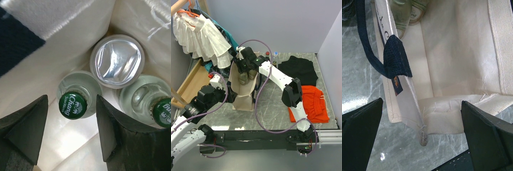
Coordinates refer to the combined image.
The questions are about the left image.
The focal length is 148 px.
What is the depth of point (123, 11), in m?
0.095
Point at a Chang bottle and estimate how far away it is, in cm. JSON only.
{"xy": [71, 107], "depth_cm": 13.6}
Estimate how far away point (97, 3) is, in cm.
7.0
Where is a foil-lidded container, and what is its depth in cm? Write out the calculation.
Position in the image: (117, 61)
Edges: (104, 85), (130, 37)
Size in the image = √((130 − 104)² + (85 − 37)²) = 55 px
True size ≈ 5.4 cm
Depth = focal length × true size ÷ size in the image = 148 × 5.4 ÷ 55 = 14.5 cm
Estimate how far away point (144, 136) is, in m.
0.044
